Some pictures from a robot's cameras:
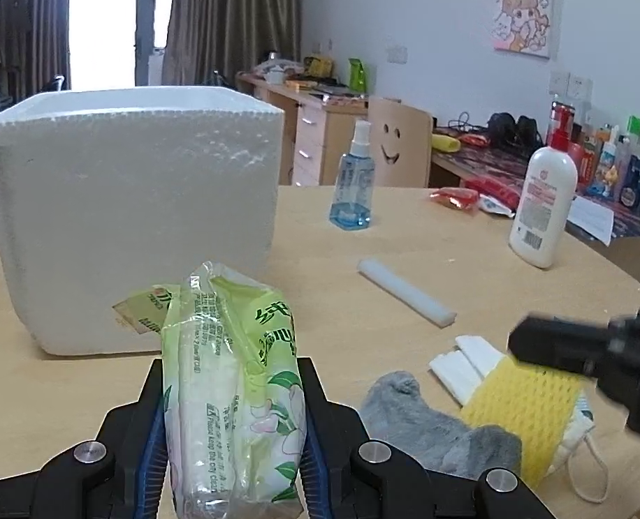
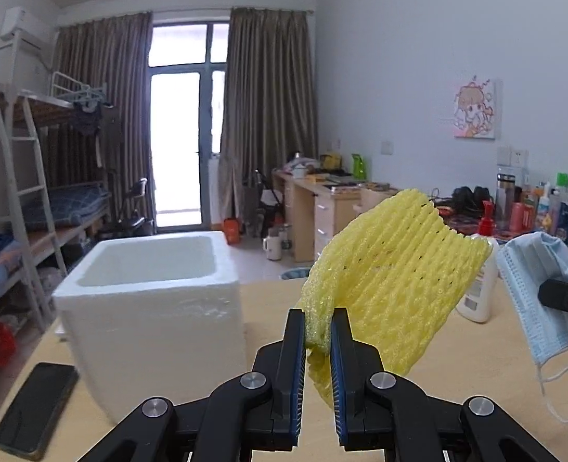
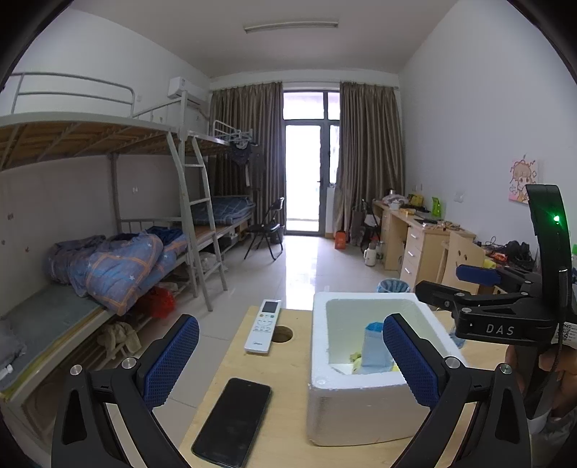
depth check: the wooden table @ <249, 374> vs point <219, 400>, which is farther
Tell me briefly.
The wooden table @ <249, 374> is further.
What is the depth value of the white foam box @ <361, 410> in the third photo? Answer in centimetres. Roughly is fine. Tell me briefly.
Roughly 18 cm.
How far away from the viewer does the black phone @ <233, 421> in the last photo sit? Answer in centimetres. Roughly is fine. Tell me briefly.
That's 25 cm.
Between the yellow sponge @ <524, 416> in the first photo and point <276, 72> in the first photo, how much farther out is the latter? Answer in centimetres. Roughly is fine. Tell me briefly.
Roughly 240 cm farther from the camera.
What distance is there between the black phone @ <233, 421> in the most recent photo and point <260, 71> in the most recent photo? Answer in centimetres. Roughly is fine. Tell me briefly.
roughly 440 cm
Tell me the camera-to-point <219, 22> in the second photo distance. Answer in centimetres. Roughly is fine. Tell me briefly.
The camera is 333 cm from point <219, 22> in the second photo.
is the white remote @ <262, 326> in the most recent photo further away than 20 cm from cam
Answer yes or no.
Yes
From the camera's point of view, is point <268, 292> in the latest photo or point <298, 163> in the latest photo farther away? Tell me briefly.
Point <298, 163> in the latest photo is further away.
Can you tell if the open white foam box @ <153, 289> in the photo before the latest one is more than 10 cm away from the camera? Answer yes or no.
Yes
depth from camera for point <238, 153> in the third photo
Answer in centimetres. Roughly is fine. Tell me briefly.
Somewhere near 257 cm.
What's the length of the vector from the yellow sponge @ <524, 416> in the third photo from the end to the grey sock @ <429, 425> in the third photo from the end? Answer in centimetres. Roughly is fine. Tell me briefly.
About 7 cm apart.
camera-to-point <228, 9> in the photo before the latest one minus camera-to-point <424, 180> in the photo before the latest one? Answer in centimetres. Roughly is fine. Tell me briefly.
Point <228, 9> in the photo before the latest one is 140 cm farther back.
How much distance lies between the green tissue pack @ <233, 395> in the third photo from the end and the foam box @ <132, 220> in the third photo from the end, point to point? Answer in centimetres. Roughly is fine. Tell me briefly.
They're about 17 cm apart.
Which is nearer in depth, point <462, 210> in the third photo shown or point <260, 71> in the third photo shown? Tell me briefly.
point <462, 210> in the third photo shown
